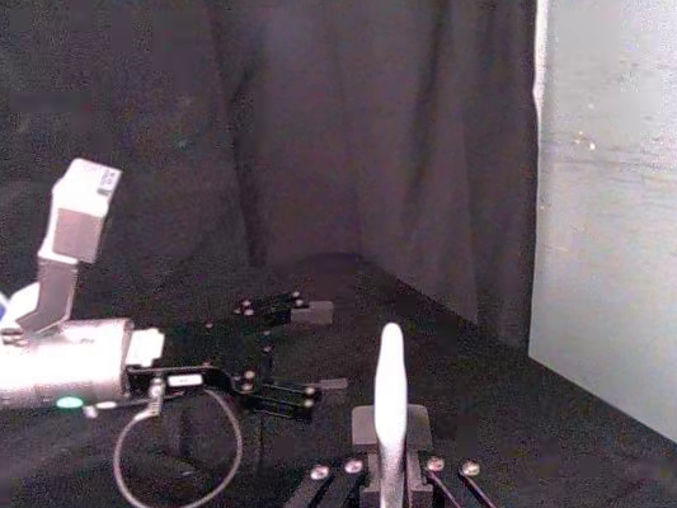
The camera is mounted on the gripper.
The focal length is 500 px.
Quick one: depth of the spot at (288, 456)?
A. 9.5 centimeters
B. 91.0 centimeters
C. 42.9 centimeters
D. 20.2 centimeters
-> C
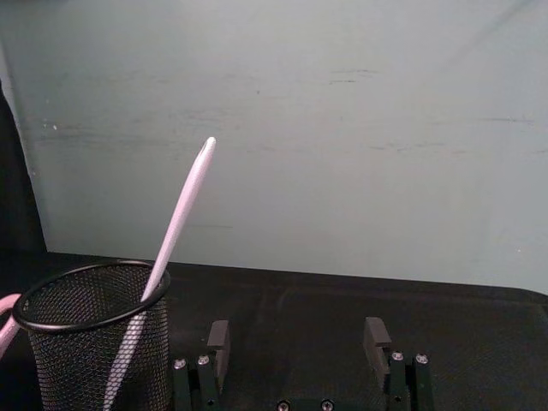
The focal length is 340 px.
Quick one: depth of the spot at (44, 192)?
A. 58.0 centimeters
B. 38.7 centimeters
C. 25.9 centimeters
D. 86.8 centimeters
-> D
